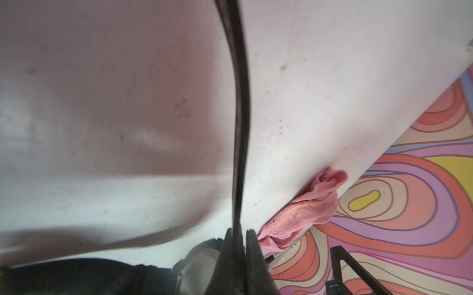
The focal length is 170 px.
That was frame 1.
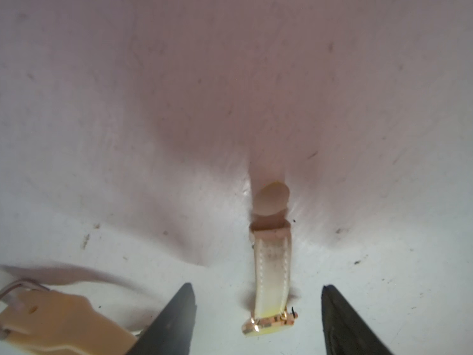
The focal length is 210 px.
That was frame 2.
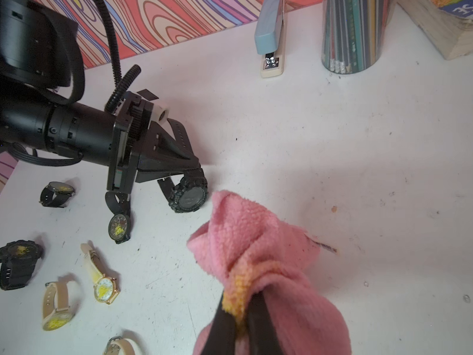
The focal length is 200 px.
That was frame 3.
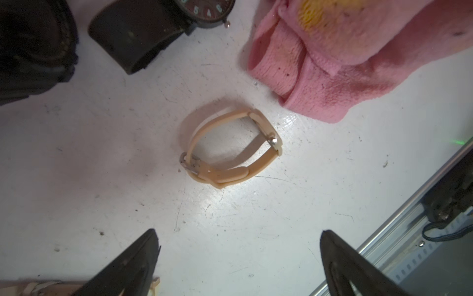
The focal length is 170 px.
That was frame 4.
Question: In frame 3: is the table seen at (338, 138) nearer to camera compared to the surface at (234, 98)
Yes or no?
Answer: Yes.

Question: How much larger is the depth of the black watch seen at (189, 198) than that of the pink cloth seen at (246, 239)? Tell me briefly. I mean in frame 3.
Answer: 18.5 centimetres.

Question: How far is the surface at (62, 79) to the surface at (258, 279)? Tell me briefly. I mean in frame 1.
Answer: roughly 8.5 centimetres

